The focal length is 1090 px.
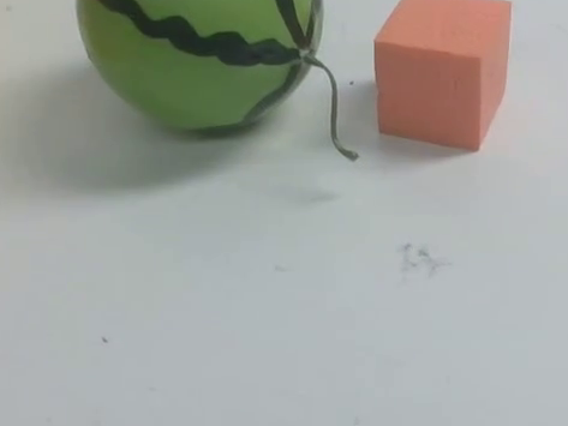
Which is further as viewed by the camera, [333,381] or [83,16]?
[83,16]

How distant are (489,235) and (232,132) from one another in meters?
0.10

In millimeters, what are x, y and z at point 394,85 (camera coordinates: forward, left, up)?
(340, -35, 40)

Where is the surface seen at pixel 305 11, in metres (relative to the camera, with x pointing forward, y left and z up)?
(0.331, -0.007, 0.061)

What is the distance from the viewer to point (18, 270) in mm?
324

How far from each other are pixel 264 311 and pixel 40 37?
0.580 ft

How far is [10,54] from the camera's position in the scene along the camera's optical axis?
416mm

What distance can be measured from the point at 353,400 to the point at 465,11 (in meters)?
0.13

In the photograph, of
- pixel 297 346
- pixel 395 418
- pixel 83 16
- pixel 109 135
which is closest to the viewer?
pixel 395 418

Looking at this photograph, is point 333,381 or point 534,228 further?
point 534,228

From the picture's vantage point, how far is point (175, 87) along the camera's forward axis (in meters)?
0.33

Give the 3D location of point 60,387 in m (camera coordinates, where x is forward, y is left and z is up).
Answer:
(0.288, 0.058, -0.046)

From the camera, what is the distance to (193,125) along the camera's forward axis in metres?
0.34

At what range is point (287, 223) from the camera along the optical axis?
0.33m

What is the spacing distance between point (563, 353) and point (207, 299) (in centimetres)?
9.9

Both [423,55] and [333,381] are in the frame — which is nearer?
[333,381]

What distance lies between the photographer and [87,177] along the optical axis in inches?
13.93

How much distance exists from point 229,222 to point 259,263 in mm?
21

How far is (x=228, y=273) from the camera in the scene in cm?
31.3

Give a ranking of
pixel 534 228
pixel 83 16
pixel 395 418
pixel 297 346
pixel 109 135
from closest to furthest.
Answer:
pixel 395 418
pixel 297 346
pixel 534 228
pixel 83 16
pixel 109 135

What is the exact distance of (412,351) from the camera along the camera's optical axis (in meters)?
0.28

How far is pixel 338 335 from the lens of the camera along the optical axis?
0.29m
